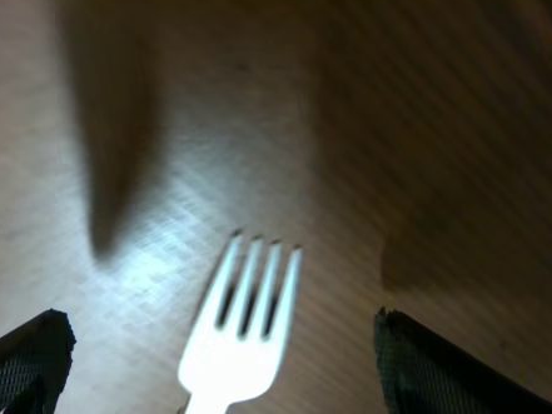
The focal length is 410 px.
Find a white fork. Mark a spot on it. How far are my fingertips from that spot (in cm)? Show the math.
Where the fingertips would meet: at (214, 333), depth ≈ 9.5 cm
White fork: at (230, 363), depth ≈ 11.3 cm
Ahead = object depth - fingertip depth = 11.3 - 9.5 = 1.8 cm
Right of the fingertips ≈ 0.4 cm
Down from the fingertips ≈ 1.5 cm
Distance = √(ahead² + right² + down²) = √(1.8² + 0.4² + 1.5²) = 2.4 cm
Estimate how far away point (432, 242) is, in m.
0.10
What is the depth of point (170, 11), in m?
0.08
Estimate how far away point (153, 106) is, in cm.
8.9
